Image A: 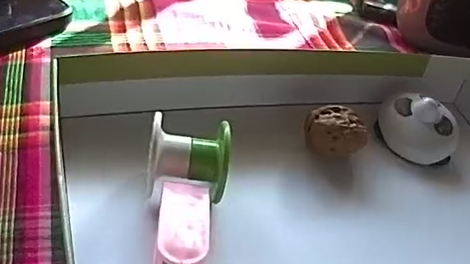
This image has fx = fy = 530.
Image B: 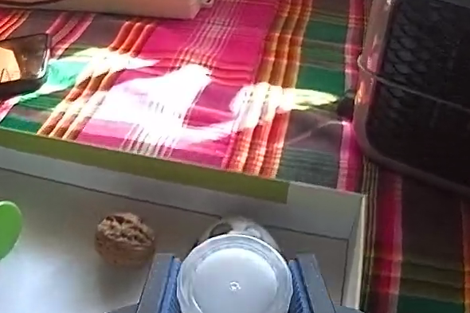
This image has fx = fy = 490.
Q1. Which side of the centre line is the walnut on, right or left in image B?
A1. left

